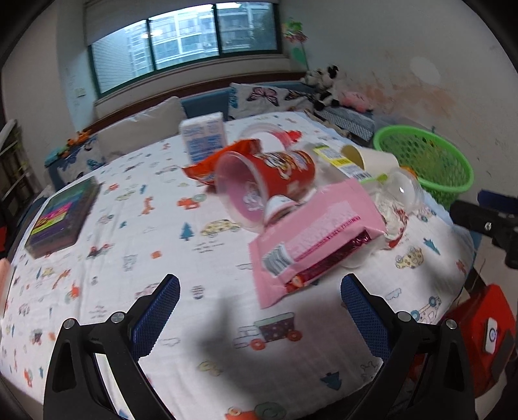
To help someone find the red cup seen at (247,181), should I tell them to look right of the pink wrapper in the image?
no
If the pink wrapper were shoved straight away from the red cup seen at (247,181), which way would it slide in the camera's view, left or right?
right
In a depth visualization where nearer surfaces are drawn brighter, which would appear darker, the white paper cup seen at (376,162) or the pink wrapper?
the white paper cup
